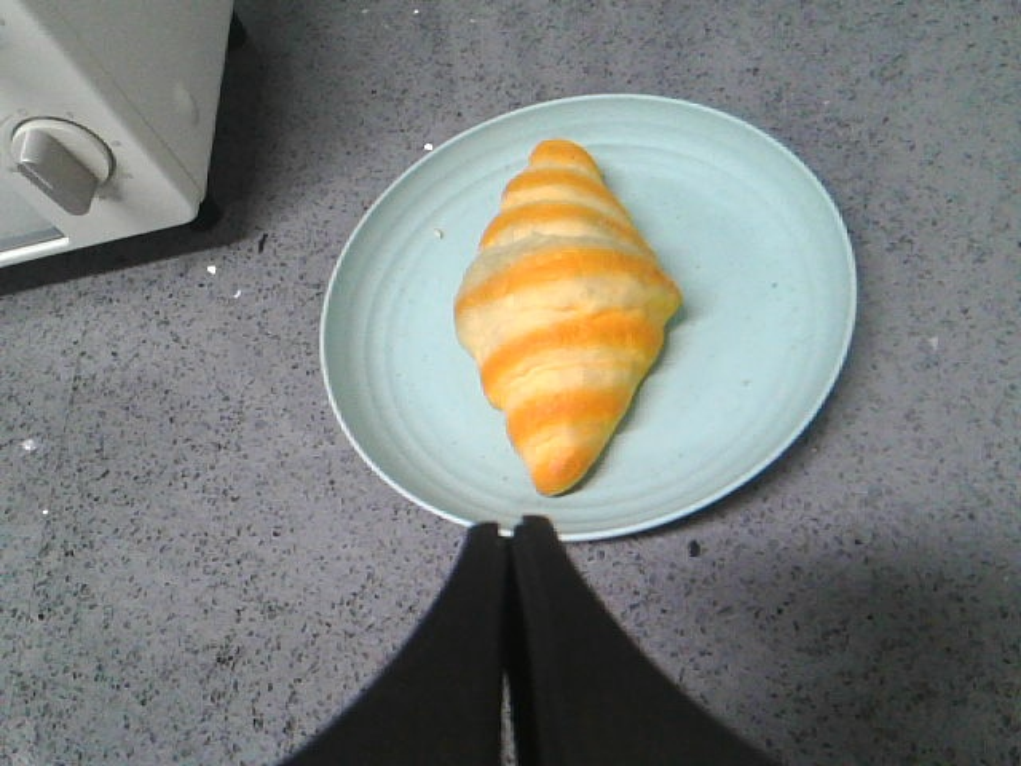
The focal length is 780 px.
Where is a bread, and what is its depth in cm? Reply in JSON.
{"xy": [567, 311], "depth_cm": 27.0}
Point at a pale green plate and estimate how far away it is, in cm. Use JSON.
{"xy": [750, 367], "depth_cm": 29.0}
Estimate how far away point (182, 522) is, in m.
0.31
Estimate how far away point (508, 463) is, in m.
0.29
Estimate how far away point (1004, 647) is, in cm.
23.0
